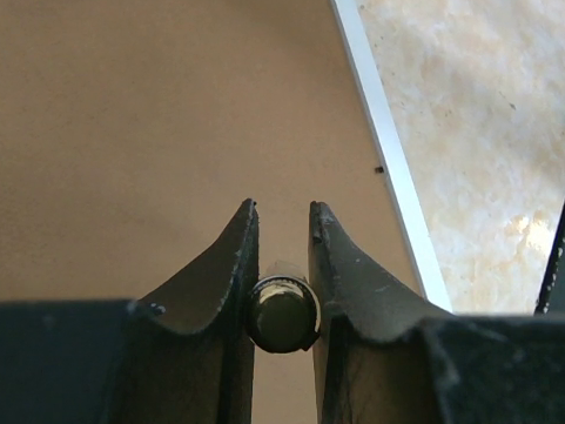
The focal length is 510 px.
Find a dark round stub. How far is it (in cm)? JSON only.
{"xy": [283, 302], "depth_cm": 9.8}
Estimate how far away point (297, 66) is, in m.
0.355
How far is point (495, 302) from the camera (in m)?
0.381
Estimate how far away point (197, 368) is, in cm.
6.4
